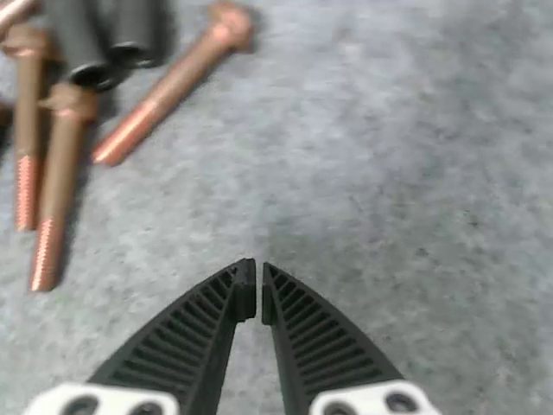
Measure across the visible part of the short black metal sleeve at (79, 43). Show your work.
Actual size ≈ 1.3 cm
Edges: (62, 49), (99, 37)
Size in the image = √((99 − 62)² + (49 − 37)²) = 39 px
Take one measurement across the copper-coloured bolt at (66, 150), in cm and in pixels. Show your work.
Actual size ≈ 6.3 cm
Edges: (60, 257), (70, 84)
Size in the image = √((70 − 60)² + (257 − 84)²) = 173 px
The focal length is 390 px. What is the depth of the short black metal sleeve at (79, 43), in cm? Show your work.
Depth = focal length × actual size / size in the image = 390 × 1.3 / 39 = 13.0 cm
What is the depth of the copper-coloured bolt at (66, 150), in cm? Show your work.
Depth = focal length × actual size / size in the image = 390 × 6.3 / 173 = 14.2 cm
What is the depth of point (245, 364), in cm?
13.6
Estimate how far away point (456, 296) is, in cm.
13.3
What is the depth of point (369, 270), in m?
0.136
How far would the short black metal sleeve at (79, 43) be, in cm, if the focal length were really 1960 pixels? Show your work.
Depth = focal length × actual size / size in the image = 1960 × 1.3 / 39 = 65.3 cm
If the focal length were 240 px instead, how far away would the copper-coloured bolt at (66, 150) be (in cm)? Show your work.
Depth = focal length × actual size / size in the image = 240 × 6.3 / 173 = 8.7 cm
